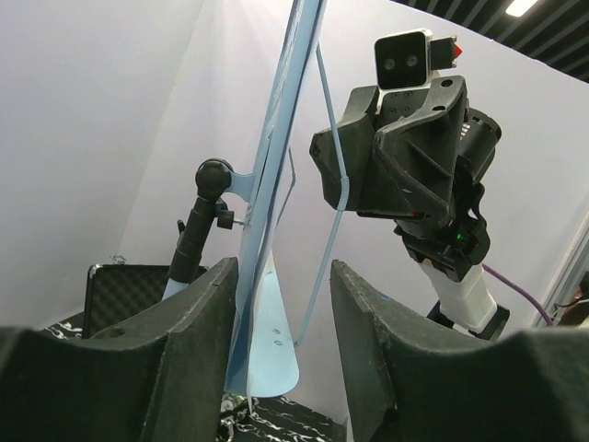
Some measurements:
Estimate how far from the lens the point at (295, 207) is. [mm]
869

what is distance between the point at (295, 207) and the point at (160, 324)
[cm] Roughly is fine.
79

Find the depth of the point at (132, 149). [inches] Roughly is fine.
35

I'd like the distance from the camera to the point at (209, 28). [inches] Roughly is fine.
35

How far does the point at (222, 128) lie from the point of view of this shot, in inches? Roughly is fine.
35

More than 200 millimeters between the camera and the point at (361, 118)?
Yes.

